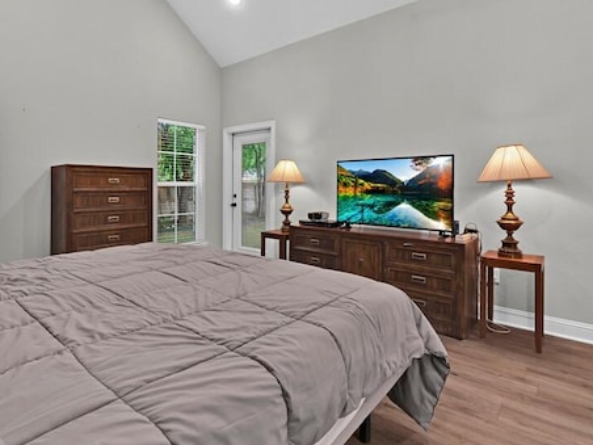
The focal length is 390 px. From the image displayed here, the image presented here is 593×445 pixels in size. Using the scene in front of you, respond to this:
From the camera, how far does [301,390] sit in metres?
1.05

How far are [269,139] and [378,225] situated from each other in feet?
6.44

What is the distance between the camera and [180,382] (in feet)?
2.91

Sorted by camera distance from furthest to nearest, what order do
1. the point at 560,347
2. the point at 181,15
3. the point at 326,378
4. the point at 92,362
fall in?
the point at 181,15, the point at 560,347, the point at 326,378, the point at 92,362

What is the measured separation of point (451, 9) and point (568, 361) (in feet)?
9.83

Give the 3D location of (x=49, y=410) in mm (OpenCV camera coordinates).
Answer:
(-493, 374, 737)

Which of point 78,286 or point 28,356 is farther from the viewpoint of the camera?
point 78,286

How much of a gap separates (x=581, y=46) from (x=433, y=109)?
1103 mm

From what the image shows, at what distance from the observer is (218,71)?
545 cm

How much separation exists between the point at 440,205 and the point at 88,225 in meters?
3.25

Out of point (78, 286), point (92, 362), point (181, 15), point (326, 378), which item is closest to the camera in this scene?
point (92, 362)

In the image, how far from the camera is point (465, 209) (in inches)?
144

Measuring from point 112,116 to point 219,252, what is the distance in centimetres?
275

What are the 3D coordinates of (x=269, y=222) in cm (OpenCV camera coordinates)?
(-36, 0, 508)

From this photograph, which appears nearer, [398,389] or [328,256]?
[398,389]

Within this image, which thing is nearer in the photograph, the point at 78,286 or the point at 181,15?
the point at 78,286

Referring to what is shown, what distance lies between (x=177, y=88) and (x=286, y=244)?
7.95ft

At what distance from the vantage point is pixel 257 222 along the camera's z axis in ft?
17.4

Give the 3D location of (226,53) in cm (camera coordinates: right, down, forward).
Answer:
(-95, -226, 520)

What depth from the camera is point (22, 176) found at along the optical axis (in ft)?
11.7

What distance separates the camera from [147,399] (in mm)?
815

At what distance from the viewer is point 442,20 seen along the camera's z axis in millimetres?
3690

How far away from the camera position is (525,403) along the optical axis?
87.2 inches
